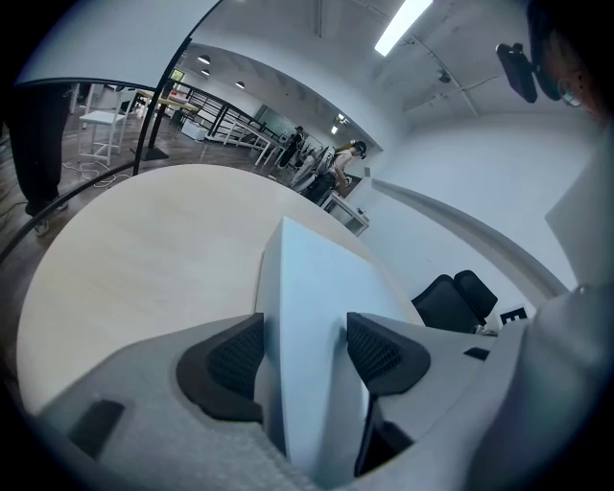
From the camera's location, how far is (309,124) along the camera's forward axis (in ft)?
14.818

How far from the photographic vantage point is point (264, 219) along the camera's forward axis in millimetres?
308

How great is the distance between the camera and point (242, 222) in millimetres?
249

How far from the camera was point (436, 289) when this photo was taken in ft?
2.529

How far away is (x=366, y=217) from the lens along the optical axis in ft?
7.651

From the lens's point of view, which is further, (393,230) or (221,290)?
(393,230)

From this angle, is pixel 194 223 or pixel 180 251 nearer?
pixel 180 251

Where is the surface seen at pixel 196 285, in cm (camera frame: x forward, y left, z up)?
(12.4, 11.0, -4.3)

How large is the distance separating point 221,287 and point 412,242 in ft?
5.529

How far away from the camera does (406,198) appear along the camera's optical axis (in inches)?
67.23

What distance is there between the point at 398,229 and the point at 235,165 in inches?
116.57

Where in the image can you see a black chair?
(451,297)

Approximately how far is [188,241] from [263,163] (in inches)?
177.99

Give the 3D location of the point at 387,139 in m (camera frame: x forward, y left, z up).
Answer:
(2.378, -1.696, 2.133)

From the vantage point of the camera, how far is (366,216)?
2.384m

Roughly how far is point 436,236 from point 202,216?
5.410 feet

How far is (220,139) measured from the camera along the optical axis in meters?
2.858

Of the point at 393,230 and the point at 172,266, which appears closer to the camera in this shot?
the point at 172,266
